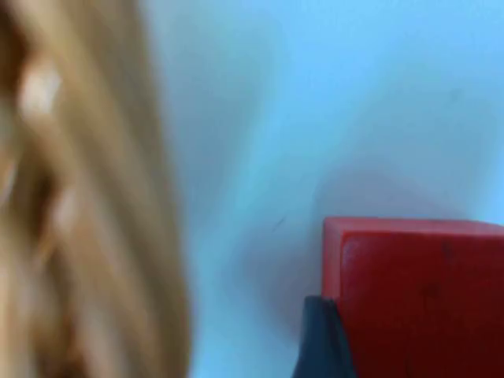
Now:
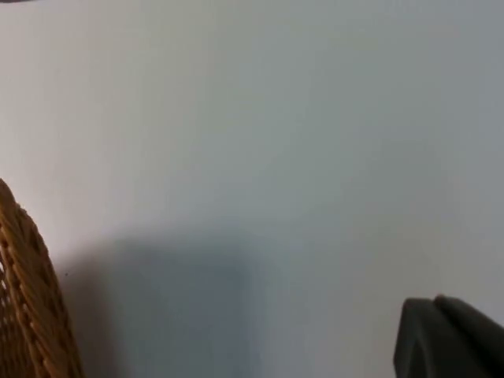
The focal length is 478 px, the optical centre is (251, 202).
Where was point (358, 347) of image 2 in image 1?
out of view
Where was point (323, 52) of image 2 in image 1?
out of view
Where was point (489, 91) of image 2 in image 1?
out of view
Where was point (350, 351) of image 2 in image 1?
out of view
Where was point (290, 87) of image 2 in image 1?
out of view
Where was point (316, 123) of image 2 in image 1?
out of view
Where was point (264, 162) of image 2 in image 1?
out of view
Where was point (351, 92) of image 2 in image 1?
out of view
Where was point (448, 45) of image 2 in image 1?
out of view
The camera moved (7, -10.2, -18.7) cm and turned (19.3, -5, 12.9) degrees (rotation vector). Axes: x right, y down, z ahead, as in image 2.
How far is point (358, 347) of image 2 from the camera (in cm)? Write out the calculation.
In image 1: out of view, so can't triangulate
Depth: about 33.1 cm
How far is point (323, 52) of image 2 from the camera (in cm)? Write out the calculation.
In image 1: out of view, so can't triangulate
Depth: about 40.5 cm
